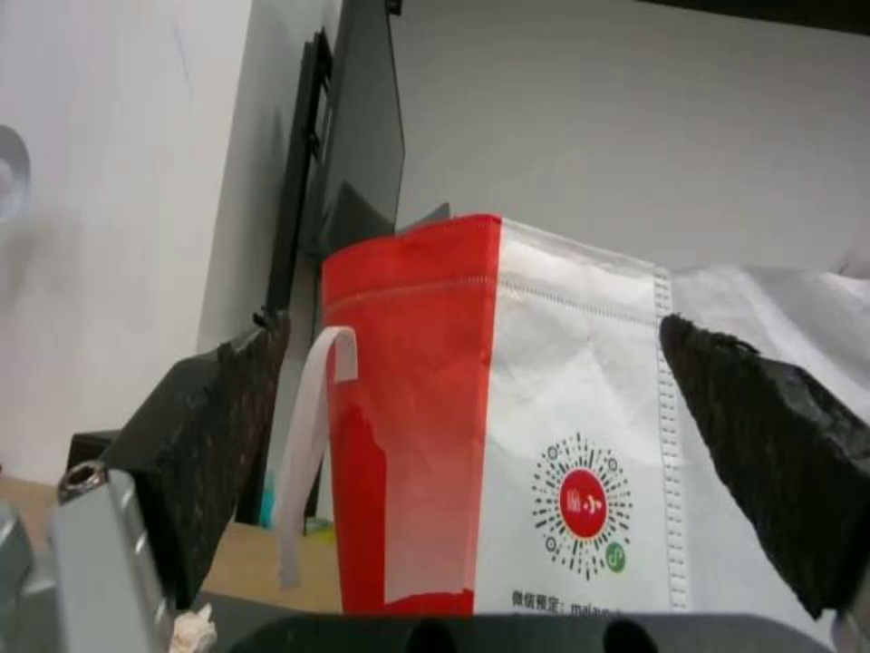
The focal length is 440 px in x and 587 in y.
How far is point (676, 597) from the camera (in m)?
0.190
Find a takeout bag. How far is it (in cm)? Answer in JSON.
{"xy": [490, 382], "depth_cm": 20.6}
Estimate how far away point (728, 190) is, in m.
2.495
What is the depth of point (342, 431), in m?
0.251
